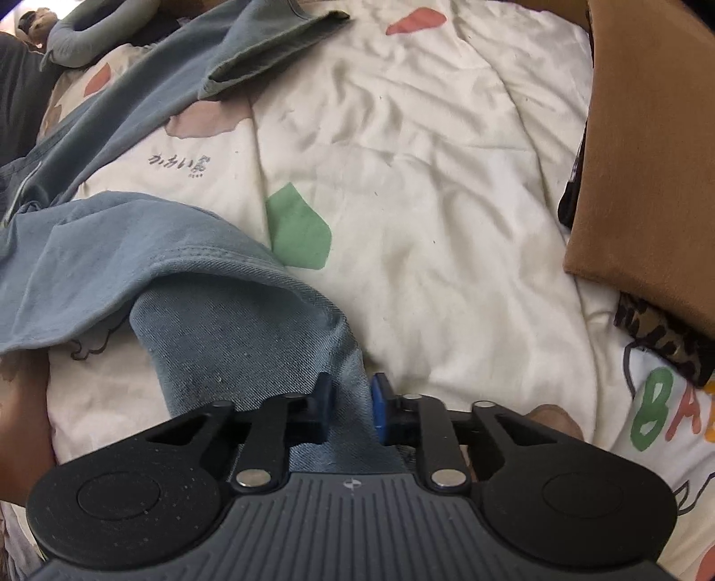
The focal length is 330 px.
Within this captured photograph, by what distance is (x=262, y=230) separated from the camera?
21.1 centimetres

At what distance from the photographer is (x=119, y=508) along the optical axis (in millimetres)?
38

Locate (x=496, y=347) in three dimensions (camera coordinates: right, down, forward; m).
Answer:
(0.072, 0.024, 0.156)

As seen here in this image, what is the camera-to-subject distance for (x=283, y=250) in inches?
8.19

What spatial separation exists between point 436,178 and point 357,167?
5.5 cm

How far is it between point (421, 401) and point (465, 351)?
0.07 meters

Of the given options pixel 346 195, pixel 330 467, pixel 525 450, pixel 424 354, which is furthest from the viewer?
pixel 346 195

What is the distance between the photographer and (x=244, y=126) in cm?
25.3

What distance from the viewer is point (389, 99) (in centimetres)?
22.8

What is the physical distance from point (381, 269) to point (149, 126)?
0.34 m

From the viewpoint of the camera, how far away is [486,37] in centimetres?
22.5

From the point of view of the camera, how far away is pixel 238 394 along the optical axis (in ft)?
0.45

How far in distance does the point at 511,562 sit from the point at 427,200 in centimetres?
18.4

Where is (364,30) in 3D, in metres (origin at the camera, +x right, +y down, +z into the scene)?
(0.011, -0.293, 0.271)

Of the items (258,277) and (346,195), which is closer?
(258,277)

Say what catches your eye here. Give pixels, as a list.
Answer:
- brown cardboard panel (648, 157)

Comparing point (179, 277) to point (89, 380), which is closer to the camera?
point (179, 277)

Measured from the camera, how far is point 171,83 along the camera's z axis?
0.30 metres
